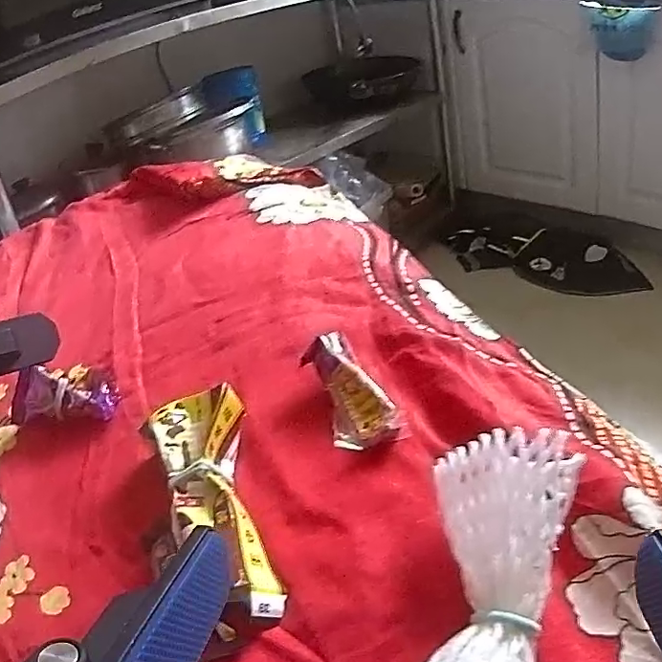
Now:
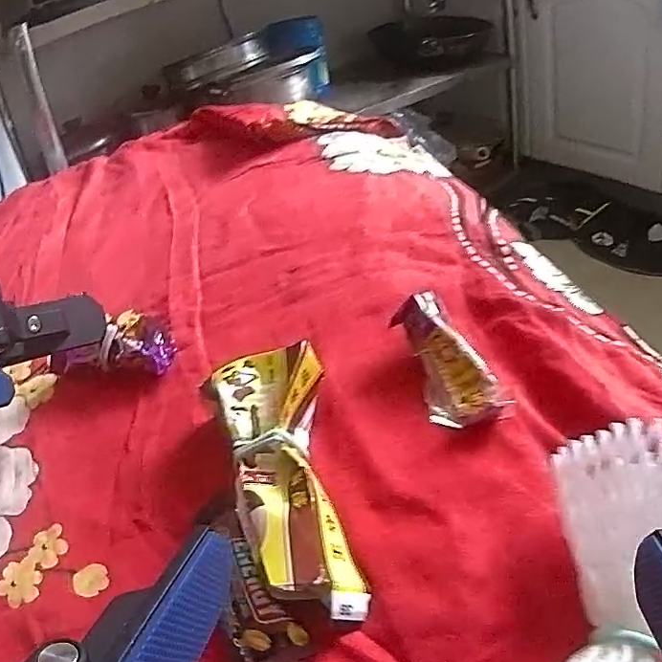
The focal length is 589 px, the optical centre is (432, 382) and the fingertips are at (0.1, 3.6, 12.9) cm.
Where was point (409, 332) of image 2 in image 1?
[319, 369]
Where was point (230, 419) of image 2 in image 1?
[164, 454]
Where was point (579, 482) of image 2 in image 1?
[454, 488]
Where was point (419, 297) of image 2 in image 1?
[324, 337]
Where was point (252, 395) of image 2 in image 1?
[182, 433]
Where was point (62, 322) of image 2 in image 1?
[12, 342]
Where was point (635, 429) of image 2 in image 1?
[499, 438]
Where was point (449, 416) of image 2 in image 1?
[351, 440]
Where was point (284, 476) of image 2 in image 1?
[210, 499]
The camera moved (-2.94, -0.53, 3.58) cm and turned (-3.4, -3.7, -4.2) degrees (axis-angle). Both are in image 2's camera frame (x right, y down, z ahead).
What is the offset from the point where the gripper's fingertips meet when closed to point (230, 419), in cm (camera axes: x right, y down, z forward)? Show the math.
In image 1: (164, 454)
Lens distortion: too large to triangulate
Estimated depth: about 24.0 cm
Right of the camera: about -8.6 cm
Down from the camera: about 1.6 cm
From the fingertips = (right, down, depth) - fingertips = (-8.6, 1.6, 24.0) - (0.1, 3.6, 12.9) = (-8.7, -2.0, 11.1) cm
Would closing now pinch that exact spot? no
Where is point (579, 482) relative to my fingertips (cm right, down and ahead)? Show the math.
In image 1: (454, 488)
Lens distortion: small
Corrected for the turn = (454, 488) rotated by (3.4, 3.7, 4.2) degrees = (485, 455)
Parallax in x = 485 - 579 = -94 px
Pixels from centre = 485 - 432 = 53 px
Depth = (focal length * move right - pixels from centre * move ahead) / parallax = (589 * (-2.94) - 53 * 3.58) / (-94) = (-1731.66 - 189.74) / (-94) = -1921.4 / (-94) = 20.4 cm
Right of the camera: about 5.2 cm
Down from the camera: about 3.6 cm
From the fingertips = (right, down, depth) - fingertips = (5.2, 3.6, 20.4) - (0.1, 3.6, 12.9) = (5.1, 0.0, 7.5) cm
Would closing now pinch that exact spot? no
